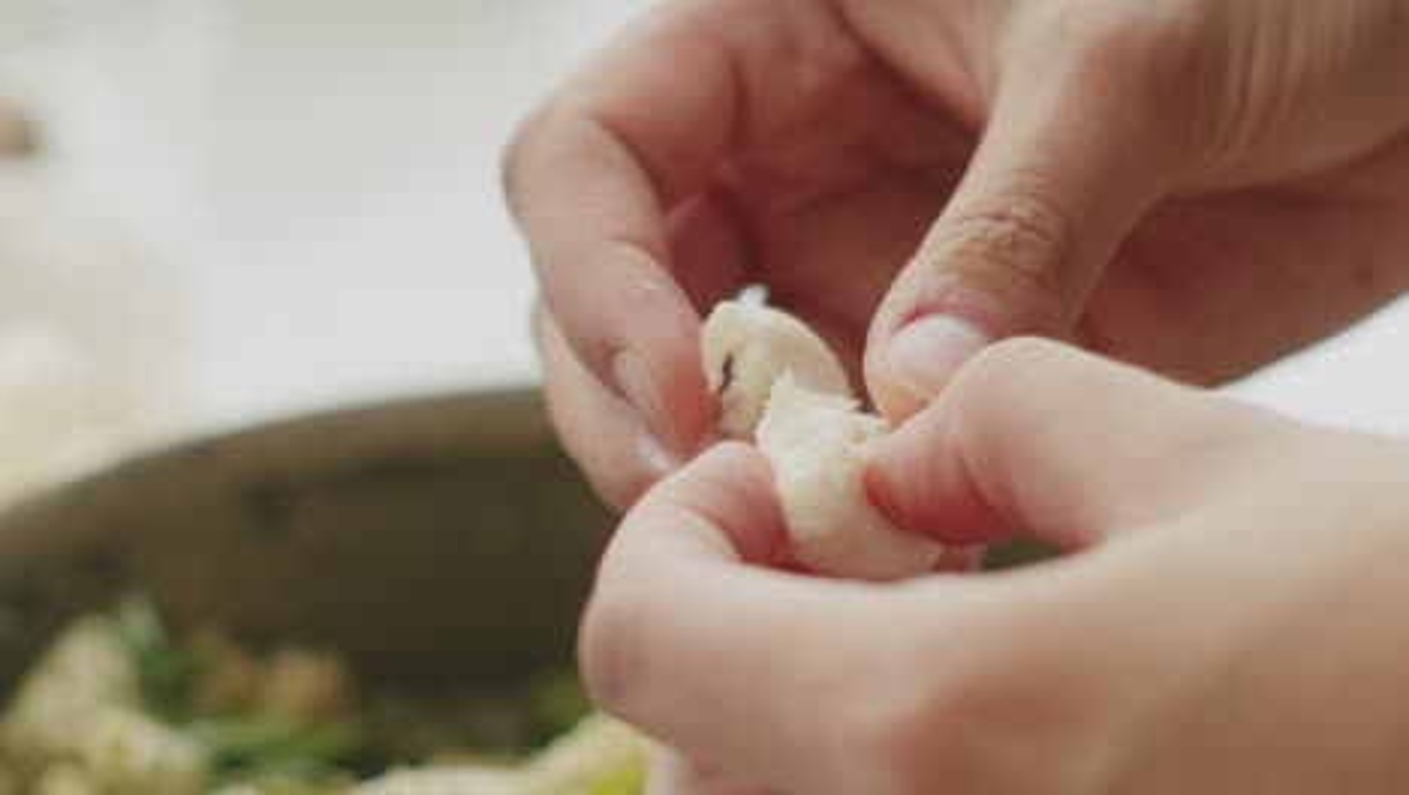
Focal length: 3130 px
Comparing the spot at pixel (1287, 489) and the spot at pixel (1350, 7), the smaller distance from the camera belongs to the spot at pixel (1287, 489).
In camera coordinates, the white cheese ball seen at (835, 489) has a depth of 361 millimetres.
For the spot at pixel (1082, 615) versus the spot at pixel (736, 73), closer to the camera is the spot at pixel (1082, 615).
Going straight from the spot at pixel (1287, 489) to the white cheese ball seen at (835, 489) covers 78 millimetres.
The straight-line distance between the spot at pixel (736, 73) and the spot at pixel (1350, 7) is 99 millimetres.
